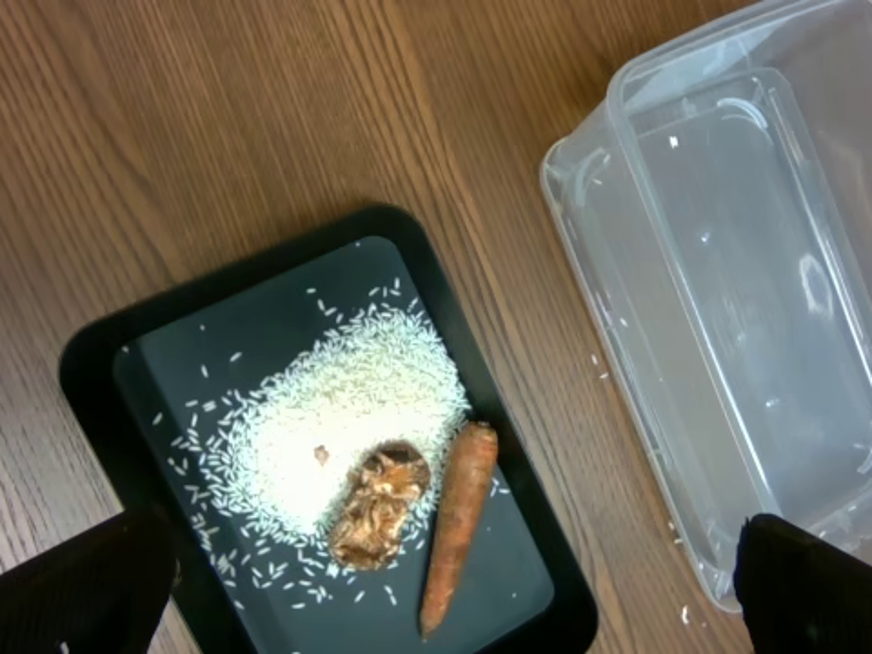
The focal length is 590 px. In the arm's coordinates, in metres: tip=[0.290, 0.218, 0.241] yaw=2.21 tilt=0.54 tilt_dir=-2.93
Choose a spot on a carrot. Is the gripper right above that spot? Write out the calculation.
Carrot: at (475, 444)
Spot straight below the gripper: (351, 401)
Gap right in the picture ≈ 0.065 m
Gap up in the picture ≈ -0.023 m
Picture right, in the arm's axes = (cos(yaw), sin(yaw)) = (cos(2.21), sin(2.21)) = (-0.597, 0.803)
Picture up, in the arm's axes = (-sin(yaw), cos(yaw)) = (-0.803, -0.597)
Move = gap right × picture right + gap up × picture up = 0.065 × (-0.597, 0.803) + (-0.023) × (-0.803, -0.597) = (-0.020, 0.066) m
Goal = tip + move = (0.290, 0.218) + (-0.020, 0.066) = (0.270, 0.284) m
Distance to move = √((-0.020)² + 0.066²) = 0.069 m
Lined up (within 0.02 m)? 0.069 ≥ 0.02, so no
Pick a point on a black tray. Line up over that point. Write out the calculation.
Black tray: at (138, 353)
Spot straight below the gripper: (351, 401)
Gap right in the picture ≈ -0.111 m
Gap up in the picture ≈ 0.027 m
Picture right, in the arm's axes = (cos(yaw), sin(yaw)) = (cos(2.21), sin(2.21)) = (-0.597, 0.803)
Picture up, in the arm's axes = (-sin(yaw), cos(yaw)) = (-0.803, -0.597)
Move = gap right × picture right + gap up × picture up = -0.111 × (-0.597, 0.803) + 0.027 × (-0.803, -0.597) = (0.045, -0.105) m
Goal = tip + move = (0.290, 0.218) + (0.045, -0.105) = (0.335, 0.113) m
Distance to move = √(0.045² + (-0.105)²) = 0.114 m
Lined up to begin with (within 0.02 m)? 0.114 ≥ 0.02, so no
